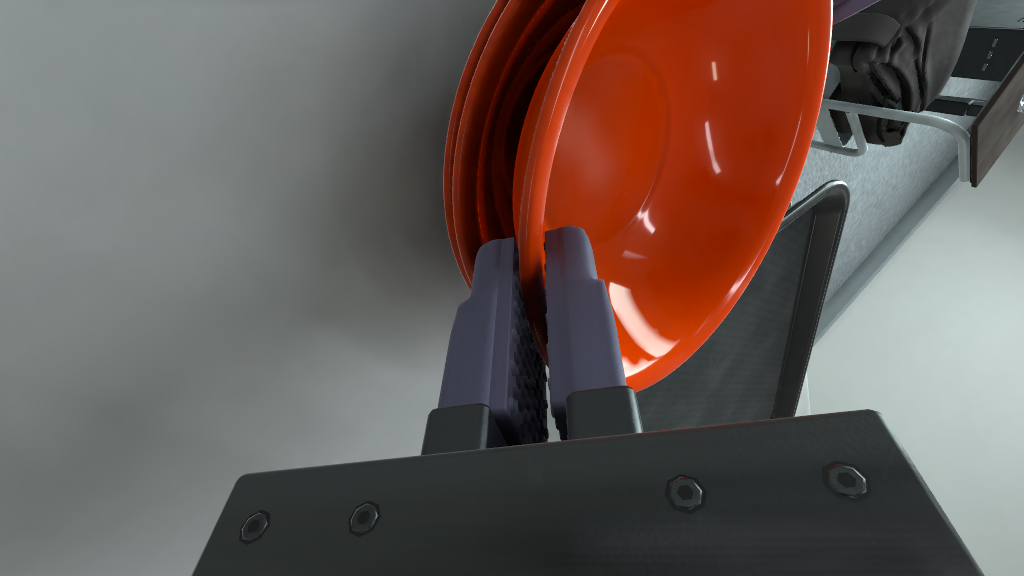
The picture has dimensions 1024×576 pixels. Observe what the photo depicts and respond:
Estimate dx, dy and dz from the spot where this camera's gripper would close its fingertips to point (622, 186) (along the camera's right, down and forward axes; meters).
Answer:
(0.035, -0.040, 0.055)

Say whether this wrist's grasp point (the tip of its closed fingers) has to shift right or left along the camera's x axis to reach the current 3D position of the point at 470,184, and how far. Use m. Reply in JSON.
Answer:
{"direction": "left", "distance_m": 0.021}

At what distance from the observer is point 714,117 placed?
188 mm

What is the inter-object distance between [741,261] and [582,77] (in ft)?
0.346

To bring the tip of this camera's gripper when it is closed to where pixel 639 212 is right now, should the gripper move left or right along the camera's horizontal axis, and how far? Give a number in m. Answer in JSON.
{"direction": "right", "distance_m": 0.045}

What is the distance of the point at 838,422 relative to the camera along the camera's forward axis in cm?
5.9

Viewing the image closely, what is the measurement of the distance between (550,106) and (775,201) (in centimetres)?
14.4

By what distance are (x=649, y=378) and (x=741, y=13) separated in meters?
0.129

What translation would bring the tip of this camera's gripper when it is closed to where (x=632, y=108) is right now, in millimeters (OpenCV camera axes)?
(35, -65, 41)

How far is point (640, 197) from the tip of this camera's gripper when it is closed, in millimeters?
88

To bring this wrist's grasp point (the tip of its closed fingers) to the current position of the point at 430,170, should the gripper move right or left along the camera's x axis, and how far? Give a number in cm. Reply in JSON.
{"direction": "left", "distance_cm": 4.0}

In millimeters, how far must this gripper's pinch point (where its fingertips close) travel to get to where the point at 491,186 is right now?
59

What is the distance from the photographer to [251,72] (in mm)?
132

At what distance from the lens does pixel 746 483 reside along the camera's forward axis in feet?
0.184

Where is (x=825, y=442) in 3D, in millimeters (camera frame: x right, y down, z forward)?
(38, 19, 57)

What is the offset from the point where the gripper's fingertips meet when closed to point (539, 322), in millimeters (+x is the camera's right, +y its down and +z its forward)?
(-2, 9, -15)

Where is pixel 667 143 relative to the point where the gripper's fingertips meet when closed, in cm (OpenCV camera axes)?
(5.5, -5.9, 6.1)

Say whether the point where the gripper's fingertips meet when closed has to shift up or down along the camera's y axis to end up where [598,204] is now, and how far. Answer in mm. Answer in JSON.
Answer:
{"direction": "up", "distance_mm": 32}

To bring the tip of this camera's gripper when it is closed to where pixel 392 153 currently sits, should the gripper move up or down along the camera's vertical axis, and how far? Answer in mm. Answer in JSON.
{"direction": "up", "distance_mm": 47}

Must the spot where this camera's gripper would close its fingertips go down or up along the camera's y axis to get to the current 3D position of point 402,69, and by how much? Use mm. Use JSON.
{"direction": "up", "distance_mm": 71}
